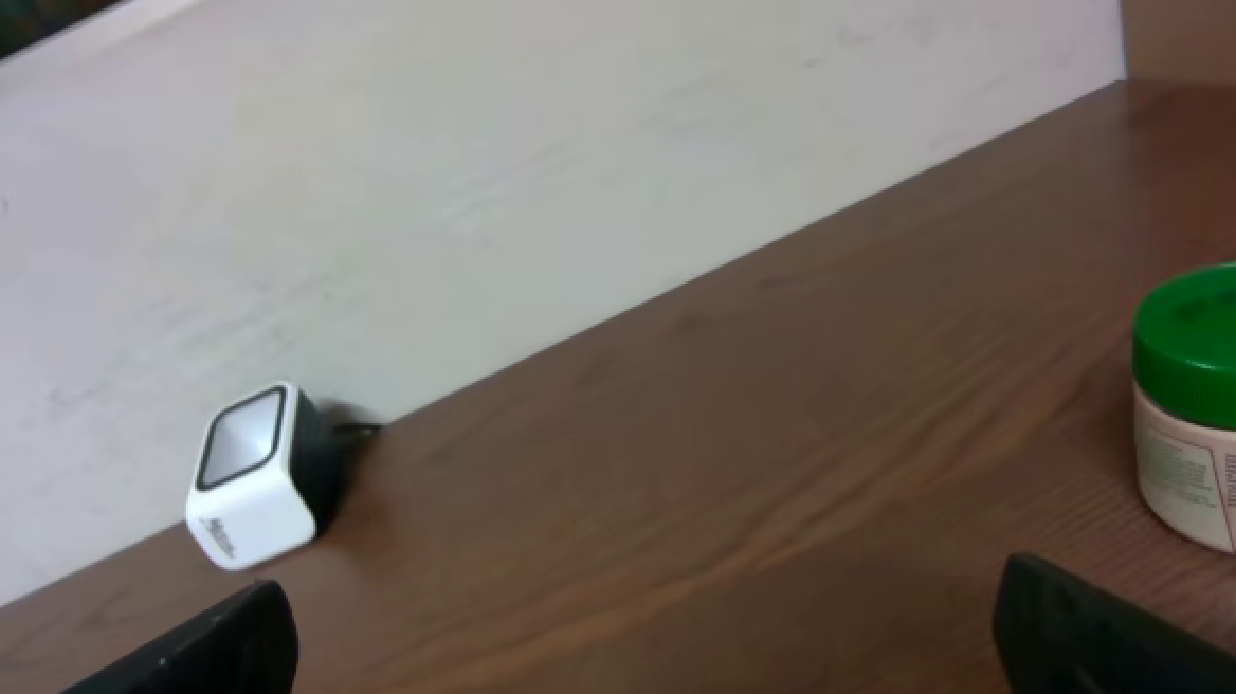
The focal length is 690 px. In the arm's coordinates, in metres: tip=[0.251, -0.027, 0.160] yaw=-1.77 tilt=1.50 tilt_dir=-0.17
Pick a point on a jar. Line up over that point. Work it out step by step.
Jar: at (1224, 326)
Going straight down, the gripper lands: below the picture
Gap right in the picture ~ 0.169 m
Gap up in the picture ~ 0.135 m
Picture right, in the arm's axes = (cos(yaw), sin(yaw)) = (cos(-1.77), sin(-1.77)) = (-0.198, -0.980)
Picture up, in the arm's axes = (-sin(yaw), cos(yaw)) = (0.980, -0.198)
Move = gap right * picture right + gap up * picture up = 0.169 * (-0.198, -0.980) + 0.135 * (0.980, -0.198) = (0.099, -0.192) m
New position = tip + move = (0.251, -0.027) + (0.099, -0.192) = (0.350, -0.219) m
Distance to move = sqrt(0.099**2 + (-0.192)**2) = 0.216 m
Lined up before the move (within 0.02 m)? 0.216 >= 0.02, so no
